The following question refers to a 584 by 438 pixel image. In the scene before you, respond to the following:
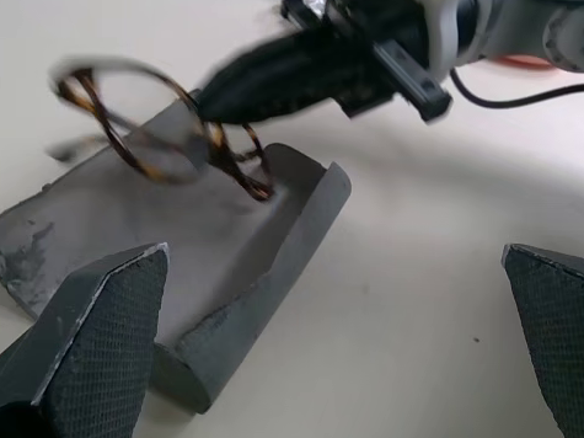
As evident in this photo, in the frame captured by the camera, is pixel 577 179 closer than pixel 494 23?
No

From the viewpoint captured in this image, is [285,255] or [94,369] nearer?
[94,369]

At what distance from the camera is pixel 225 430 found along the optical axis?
184mm

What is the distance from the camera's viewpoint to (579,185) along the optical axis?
363 mm

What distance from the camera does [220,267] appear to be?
23.9cm

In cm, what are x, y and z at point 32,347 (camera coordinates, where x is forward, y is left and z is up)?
(6.2, 3.3, -1.7)

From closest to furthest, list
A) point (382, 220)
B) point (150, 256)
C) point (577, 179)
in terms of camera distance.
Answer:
point (150, 256) < point (382, 220) < point (577, 179)

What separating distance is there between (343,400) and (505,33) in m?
0.19

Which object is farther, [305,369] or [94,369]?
[305,369]

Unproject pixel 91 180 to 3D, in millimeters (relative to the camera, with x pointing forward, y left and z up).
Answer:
(225, 93, 18)

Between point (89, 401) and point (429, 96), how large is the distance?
0.560ft

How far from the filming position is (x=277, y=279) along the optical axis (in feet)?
0.67

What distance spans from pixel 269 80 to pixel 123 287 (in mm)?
154

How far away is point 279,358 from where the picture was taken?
211 mm

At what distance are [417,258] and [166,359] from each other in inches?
6.05

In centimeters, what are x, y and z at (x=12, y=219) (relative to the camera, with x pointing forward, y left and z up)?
(20.2, 11.7, 0.0)

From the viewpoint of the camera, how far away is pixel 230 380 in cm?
19.9

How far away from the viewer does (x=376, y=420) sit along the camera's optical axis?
19.8 centimetres

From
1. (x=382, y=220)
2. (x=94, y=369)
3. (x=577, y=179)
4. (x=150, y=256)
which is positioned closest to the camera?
(x=94, y=369)

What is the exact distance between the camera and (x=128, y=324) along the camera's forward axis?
0.08 metres

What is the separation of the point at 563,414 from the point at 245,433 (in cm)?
13.1

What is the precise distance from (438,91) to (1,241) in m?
0.19

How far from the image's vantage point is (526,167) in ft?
1.20
